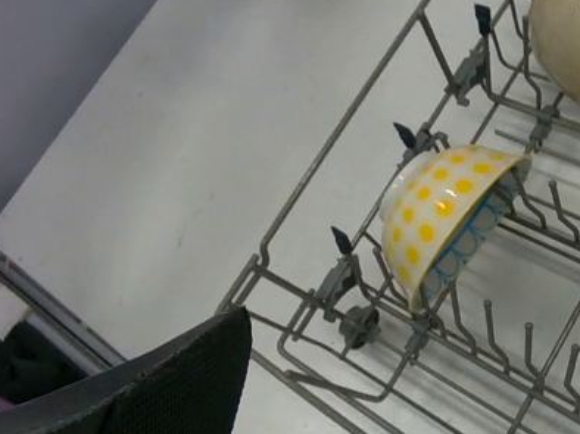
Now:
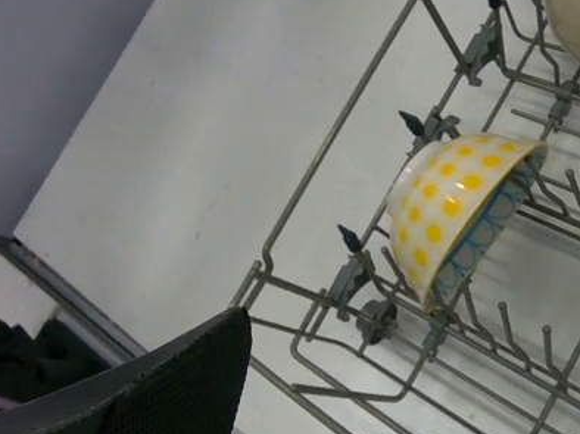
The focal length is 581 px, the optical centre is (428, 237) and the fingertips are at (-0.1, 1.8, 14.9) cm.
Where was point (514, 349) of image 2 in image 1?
[495, 352]
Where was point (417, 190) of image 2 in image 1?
[412, 193]
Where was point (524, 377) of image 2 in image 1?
[503, 380]
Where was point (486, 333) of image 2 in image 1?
[468, 336]
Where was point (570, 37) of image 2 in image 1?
[553, 64]
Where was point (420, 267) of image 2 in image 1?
[411, 265]
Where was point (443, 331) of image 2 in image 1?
[426, 335]
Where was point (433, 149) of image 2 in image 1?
[425, 158]
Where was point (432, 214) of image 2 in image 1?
[425, 214]
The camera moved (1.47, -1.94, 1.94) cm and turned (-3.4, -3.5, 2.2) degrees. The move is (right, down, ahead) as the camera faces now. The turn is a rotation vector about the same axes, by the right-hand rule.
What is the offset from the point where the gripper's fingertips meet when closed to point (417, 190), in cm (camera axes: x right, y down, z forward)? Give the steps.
Match in image 1: (412, 193)
Lens distortion: small
With the camera's turn undone = (412, 193) rotated by (3.4, 3.5, -2.2) degrees = (445, 158)
Shift in y = 158 - 190 = -32 px
Pixels from centre = 158 - 237 = -79 px
Depth = (focal length · move down - pixels from centre · move ahead) / shift = (581 · (-1.94) - (-79) · 1.94) / (-32) = (-1127.14 - (-153.26)) / (-32) = -973.88 / (-32) = 30.4 cm
Right of the camera = (x - centre x) · depth / focal length = (417 - 428) · 30.4 / 581 = -0.6 cm
Down from the camera = (y - centre y) · depth / focal length = (190 - 237) · 30.4 / 581 = -2.5 cm
Offset = (right, down, depth) - fingertips = (-0.6, -2.5, 30.4) - (-0.1, 1.8, 14.9) = (-0.5, -4.3, 15.5) cm
Would the fingertips close on that exact spot? no
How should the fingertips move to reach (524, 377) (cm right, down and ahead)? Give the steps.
Match in image 1: (503, 380)
Lens distortion: small
With the camera's turn undone = (503, 380) rotated by (3.4, 3.5, -2.2) degrees = (543, 342)
Shift in y = 342 - 377 = -35 px
Pixels from centre = 342 - 237 = 105 px
Depth = (focal length · move down - pixels from centre · move ahead) / shift = (581 · (-1.94) - 105 · 1.94) / (-35) = (-1127.14 - 203.7) / (-35) = -1330.84 / (-35) = 38.0 cm
Right of the camera = (x - centre x) · depth / focal length = (524 - 428) · 38.0 / 581 = 6.3 cm
Down from the camera = (y - centre y) · depth / focal length = (377 - 237) · 38.0 / 581 = 9.2 cm
Offset = (right, down, depth) - fingertips = (6.3, 9.2, 38.0) - (-0.1, 1.8, 14.9) = (6.4, 7.4, 23.1) cm
Would the fingertips close on that exact spot? no
